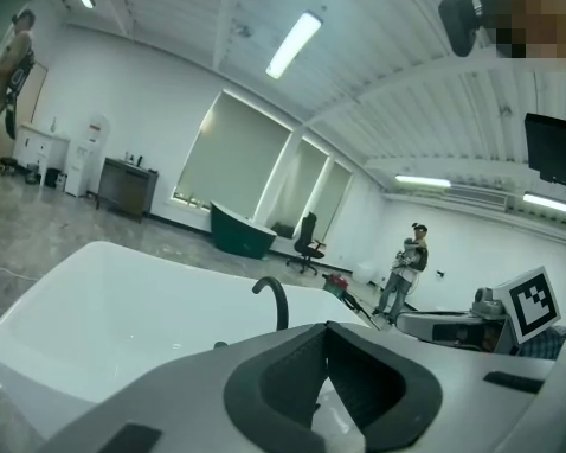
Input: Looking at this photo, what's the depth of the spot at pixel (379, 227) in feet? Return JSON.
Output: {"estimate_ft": 15.6}
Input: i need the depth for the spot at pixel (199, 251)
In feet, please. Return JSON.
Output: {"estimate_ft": 8.6}
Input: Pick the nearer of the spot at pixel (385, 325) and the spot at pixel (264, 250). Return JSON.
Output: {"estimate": "spot at pixel (385, 325)"}
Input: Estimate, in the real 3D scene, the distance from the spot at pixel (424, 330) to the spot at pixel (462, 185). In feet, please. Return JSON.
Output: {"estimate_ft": 12.0}
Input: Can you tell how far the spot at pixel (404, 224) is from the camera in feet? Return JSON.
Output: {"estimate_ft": 13.2}
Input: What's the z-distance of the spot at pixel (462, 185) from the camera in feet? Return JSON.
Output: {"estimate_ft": 7.1}
